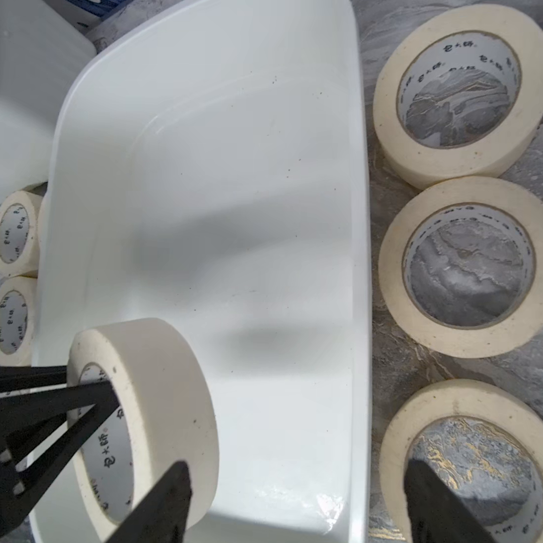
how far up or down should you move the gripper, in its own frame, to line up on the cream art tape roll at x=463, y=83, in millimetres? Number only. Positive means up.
+108
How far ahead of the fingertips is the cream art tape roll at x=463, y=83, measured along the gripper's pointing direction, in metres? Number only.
0.249
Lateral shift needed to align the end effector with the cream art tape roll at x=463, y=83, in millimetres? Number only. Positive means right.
+129
